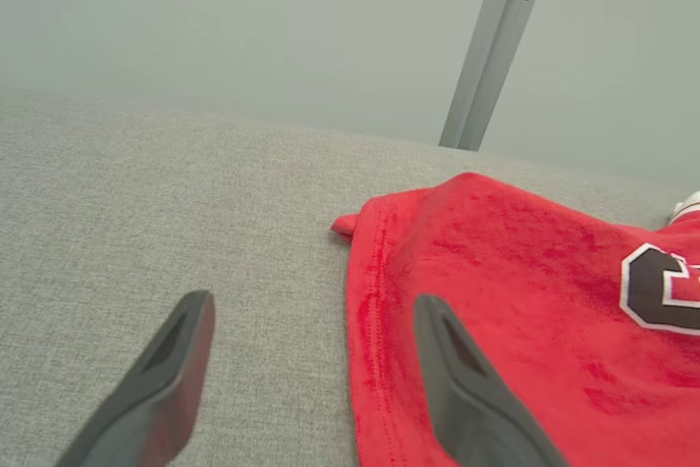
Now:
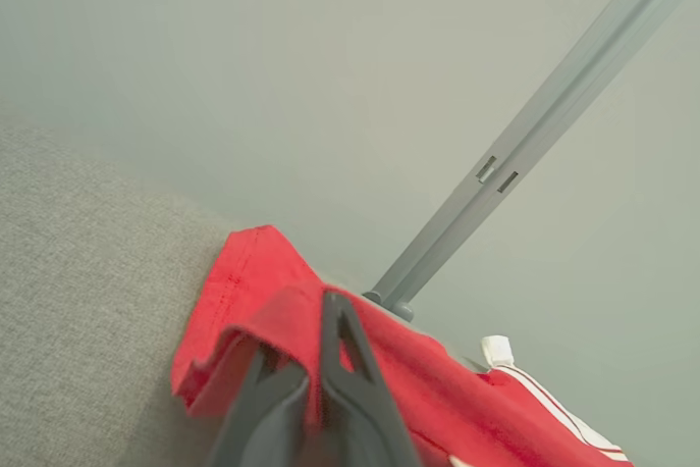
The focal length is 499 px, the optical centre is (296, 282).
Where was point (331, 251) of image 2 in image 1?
[382, 129]
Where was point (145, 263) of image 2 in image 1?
[187, 153]
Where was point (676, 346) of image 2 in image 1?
out of view
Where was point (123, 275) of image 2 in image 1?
[172, 164]
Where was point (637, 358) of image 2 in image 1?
out of view
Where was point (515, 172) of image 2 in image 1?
out of view
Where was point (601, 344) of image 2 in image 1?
out of view
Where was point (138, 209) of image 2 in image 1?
[174, 125]
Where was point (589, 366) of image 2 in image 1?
[696, 144]
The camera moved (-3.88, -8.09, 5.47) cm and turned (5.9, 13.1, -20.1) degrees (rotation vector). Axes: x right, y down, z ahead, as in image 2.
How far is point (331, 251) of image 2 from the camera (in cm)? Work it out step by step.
Match in image 1: (382, 129)
Lens distortion: small
With the camera's turn undone = (382, 129) rotated by (-5.9, -13.1, 20.1) degrees = (305, 203)
Shift in y = 203 - 251 = -48 px
Pixels from centre = 203 - 282 = -79 px
Depth = (focal length × move down - pixels from centre × move ahead) / shift = (499 × (-8.09) - (-79) × 5.47) / (-48) = (-4036.91 - (-432.13)) / (-48) = -3604.78 / (-48) = 75.1 cm
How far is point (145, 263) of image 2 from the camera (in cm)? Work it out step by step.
Match in image 1: (187, 153)
Lens distortion: small
With the camera's turn undone = (187, 153) rotated by (-5.9, -13.1, 20.1) degrees = (112, 148)
Shift in y = 148 - 263 = -115 px
Pixels from centre = 148 - 282 = -134 px
Depth = (focal length × move down - pixels from centre × move ahead) / shift = (499 × (-8.09) - (-134) × 5.47) / (-115) = (-4036.91 - (-732.98)) / (-115) = -3303.93 / (-115) = 28.7 cm
